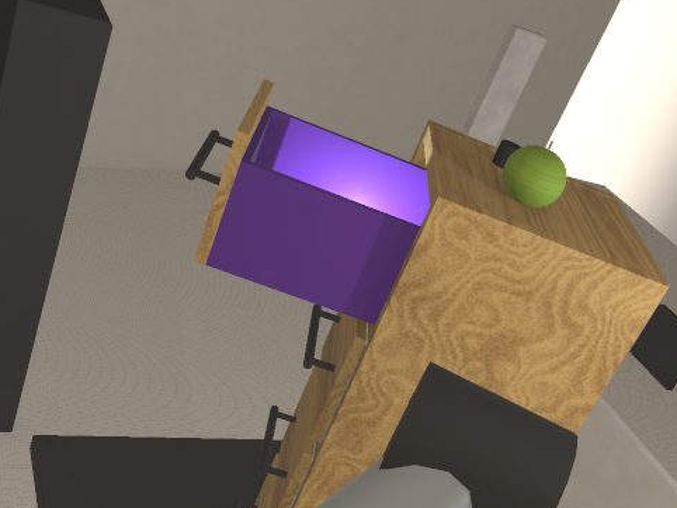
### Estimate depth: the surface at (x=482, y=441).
Roughly 52.0 centimeters.

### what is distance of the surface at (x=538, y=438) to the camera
Roughly 52.9 centimeters.

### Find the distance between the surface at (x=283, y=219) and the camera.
Roughly 84.4 centimeters.

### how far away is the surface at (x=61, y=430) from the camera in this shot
Roughly 240.8 centimeters.

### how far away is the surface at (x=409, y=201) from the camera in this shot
Roughly 102.3 centimeters.

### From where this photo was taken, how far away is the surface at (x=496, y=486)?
Roughly 51.2 centimeters.

